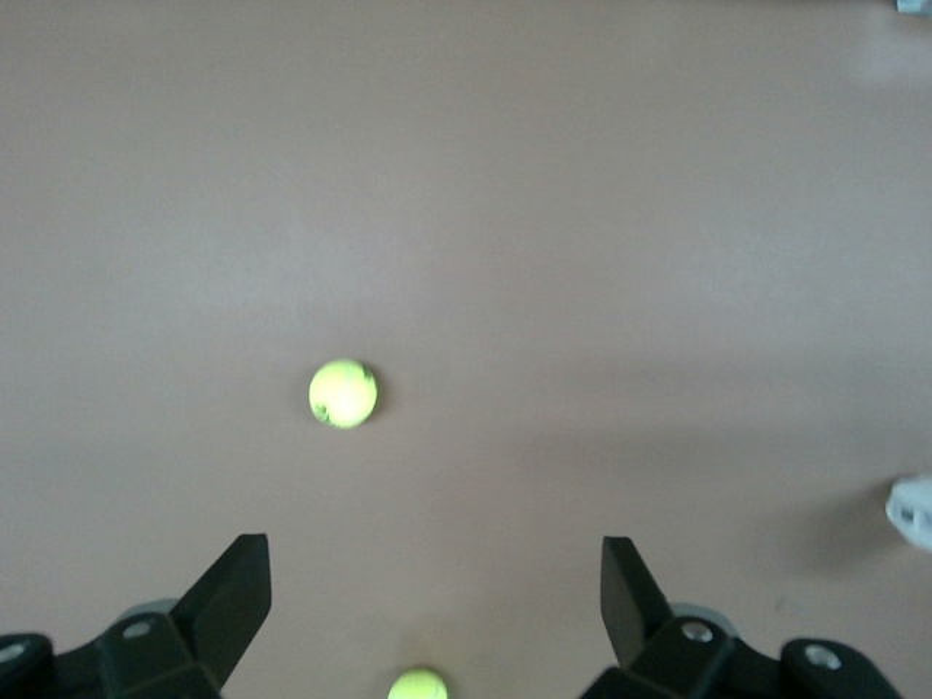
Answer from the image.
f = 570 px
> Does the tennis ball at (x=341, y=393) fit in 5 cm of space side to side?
No
